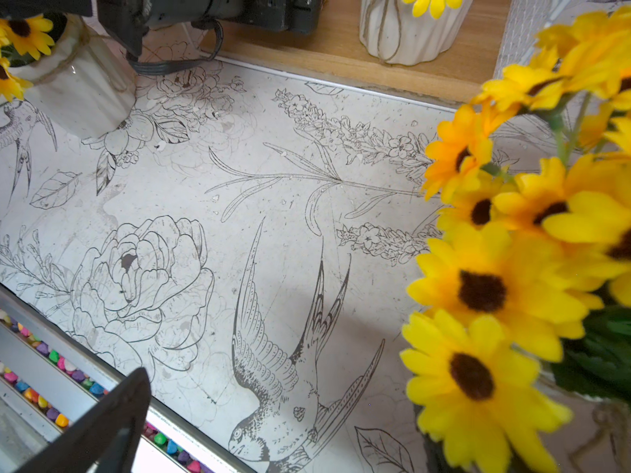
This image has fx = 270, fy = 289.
Robot self-check: advance 50 cm in gripper direction; still short of the sunflower pot seen at 406,40?
A: No
B: Yes
A
Is the sunflower pot seen at 406,40 sitting left or right of the fingertips?
A: left
B: right
B
